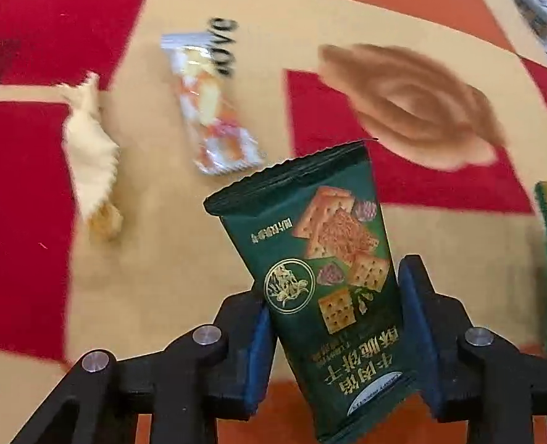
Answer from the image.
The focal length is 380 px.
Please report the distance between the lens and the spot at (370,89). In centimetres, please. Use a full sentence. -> The range from the camera to the spot at (370,89) is 21.3 centimeters.
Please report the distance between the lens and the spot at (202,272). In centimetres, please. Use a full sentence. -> The range from the camera to the spot at (202,272) is 15.3 centimeters.
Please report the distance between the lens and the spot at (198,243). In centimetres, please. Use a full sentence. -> The range from the camera to the spot at (198,243) is 15.7 centimeters.
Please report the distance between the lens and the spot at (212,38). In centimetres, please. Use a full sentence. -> The range from the camera to the spot at (212,38) is 20.7 centimeters.
